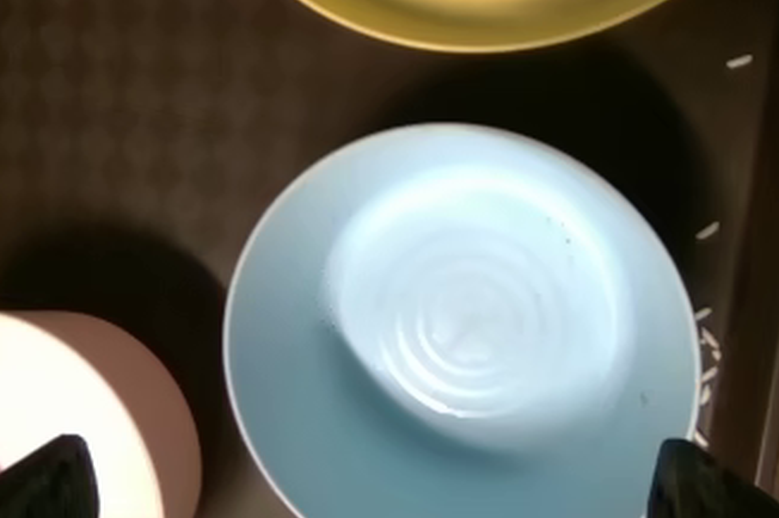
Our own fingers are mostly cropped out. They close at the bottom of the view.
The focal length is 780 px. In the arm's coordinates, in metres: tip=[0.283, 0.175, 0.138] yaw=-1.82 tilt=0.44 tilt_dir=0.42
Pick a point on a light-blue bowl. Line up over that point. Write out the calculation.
Light-blue bowl: at (462, 349)
Going straight down, the gripper lands at: (501, 300)
Offset right in the picture ≈ -0.011 m
Offset up in the picture ≈ -0.016 m
Picture right, in the arm's axes = (cos(yaw), sin(yaw)) = (cos(-1.82), sin(-1.82)) = (-0.247, -0.969)
Picture up, in the arm's axes = (-sin(yaw), cos(yaw)) = (0.969, -0.247)
Move = offset right × picture right + offset up × picture up = -0.011 × (-0.247, -0.969) + (-0.016) × (0.969, -0.247) = (-0.013, 0.015) m
New position = tip + move = (0.283, 0.175) + (-0.013, 0.015) = (0.270, 0.190) m
Length of the move = √((-0.013)² + 0.015²) = 0.01985 m
Lined up to begin with (within 0.02 m)? 0.01985 < 0.02, so yes
